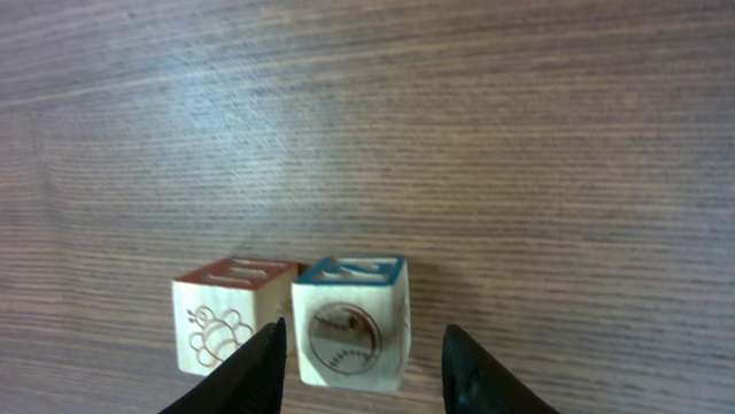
Operator: Would the hand remain short of the baseball-printed cube near (350, 292) following a 2 cm forward move along its axis?
Robot: no
Operator: For alignment with the baseball-printed cube near (350, 292), how should the TCP move across and up or down in its own frame (centimetres)?
Robot: 0.3 cm left; 0.9 cm up
